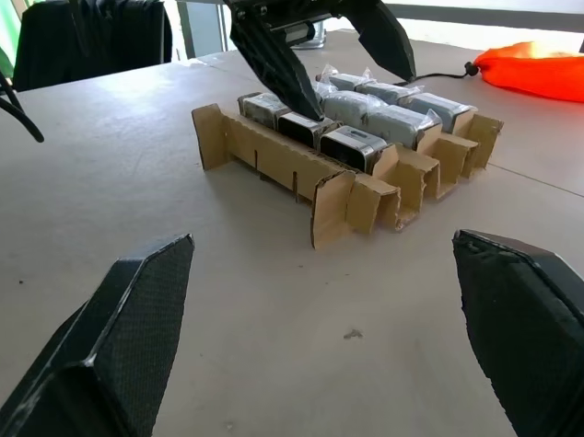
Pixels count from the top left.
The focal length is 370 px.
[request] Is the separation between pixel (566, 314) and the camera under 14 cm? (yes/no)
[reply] Yes
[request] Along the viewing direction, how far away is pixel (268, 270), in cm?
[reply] 20.7 cm
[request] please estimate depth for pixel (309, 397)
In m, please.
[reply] 0.146 m
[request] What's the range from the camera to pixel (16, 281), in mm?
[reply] 199 mm
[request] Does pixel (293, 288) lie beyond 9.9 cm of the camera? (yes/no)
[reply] Yes
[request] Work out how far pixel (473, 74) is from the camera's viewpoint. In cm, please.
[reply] 48.2 cm
